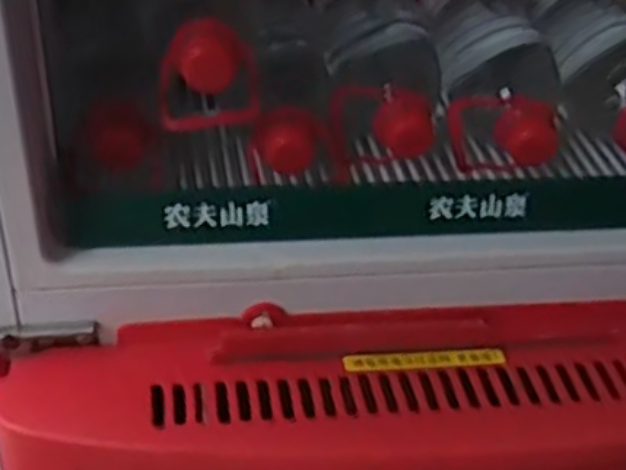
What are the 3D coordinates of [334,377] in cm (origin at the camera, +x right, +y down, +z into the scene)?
(1.4, 9.4, 61.8)

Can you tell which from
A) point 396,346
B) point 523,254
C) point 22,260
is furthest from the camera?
point 523,254

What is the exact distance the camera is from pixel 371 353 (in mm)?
639

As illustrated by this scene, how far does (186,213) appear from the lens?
1.970 feet

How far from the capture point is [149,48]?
61.2cm

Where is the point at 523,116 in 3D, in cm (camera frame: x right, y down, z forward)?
(14.4, -8.1, 65.4)

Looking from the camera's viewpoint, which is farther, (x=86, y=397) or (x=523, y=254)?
(x=523, y=254)

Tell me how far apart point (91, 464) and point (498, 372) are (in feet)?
0.898

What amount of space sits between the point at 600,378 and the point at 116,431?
325 mm

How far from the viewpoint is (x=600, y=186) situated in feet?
2.343

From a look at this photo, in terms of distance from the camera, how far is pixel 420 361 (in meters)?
0.641

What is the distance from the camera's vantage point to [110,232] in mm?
631

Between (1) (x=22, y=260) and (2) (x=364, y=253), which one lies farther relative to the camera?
(2) (x=364, y=253)

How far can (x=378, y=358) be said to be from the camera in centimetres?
63.7

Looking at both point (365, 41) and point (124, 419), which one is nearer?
point (124, 419)

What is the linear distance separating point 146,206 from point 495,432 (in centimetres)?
27.4

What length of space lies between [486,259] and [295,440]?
220 mm

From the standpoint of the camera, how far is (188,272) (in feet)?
2.007

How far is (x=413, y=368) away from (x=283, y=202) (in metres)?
0.145

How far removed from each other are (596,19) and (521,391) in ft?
0.982

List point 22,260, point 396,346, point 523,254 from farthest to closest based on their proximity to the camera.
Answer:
1. point 523,254
2. point 396,346
3. point 22,260

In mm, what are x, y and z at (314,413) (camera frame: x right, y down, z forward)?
(1, 114, 594)

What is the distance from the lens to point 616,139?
0.703 metres
